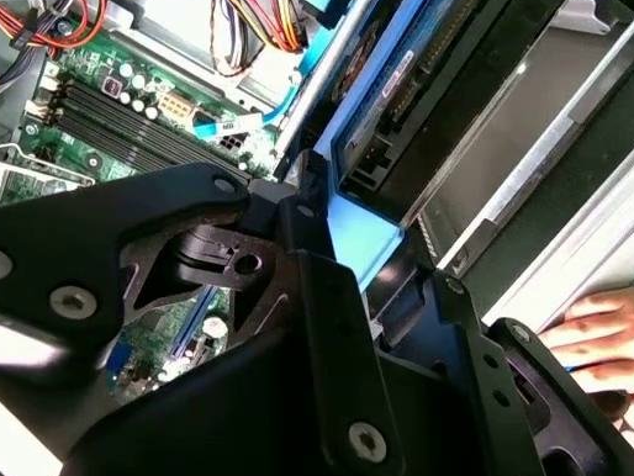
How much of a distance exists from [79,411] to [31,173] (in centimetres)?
30.8

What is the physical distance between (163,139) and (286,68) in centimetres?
9.3

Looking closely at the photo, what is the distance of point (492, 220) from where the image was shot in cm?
18.2

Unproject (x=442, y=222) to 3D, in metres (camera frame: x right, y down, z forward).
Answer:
(0.061, -0.008, 0.238)

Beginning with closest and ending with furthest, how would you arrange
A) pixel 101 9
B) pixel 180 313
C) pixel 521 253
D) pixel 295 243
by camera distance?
1. pixel 295 243
2. pixel 521 253
3. pixel 101 9
4. pixel 180 313

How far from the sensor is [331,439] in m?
0.06

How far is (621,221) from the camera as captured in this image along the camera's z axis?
36.3 centimetres

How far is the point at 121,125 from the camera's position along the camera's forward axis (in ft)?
1.04

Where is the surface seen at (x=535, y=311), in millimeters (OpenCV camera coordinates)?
(182, 61, 402)

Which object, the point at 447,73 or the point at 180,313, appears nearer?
the point at 447,73

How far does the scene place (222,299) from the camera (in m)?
0.38

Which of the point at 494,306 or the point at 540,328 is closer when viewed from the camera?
the point at 494,306

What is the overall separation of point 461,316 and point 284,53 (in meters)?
0.24

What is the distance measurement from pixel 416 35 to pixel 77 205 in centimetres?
9.9

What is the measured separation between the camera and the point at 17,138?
0.34 meters

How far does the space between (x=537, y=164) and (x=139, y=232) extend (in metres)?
0.14

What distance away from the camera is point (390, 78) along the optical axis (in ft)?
0.46

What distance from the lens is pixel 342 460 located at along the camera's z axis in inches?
2.39

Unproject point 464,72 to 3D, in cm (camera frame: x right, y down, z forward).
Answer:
(4.0, -4.5, 13.1)

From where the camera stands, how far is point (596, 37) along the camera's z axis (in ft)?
0.58

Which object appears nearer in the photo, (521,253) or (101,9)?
(521,253)

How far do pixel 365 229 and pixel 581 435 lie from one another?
0.07 metres

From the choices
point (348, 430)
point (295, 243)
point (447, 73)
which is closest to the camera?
point (348, 430)
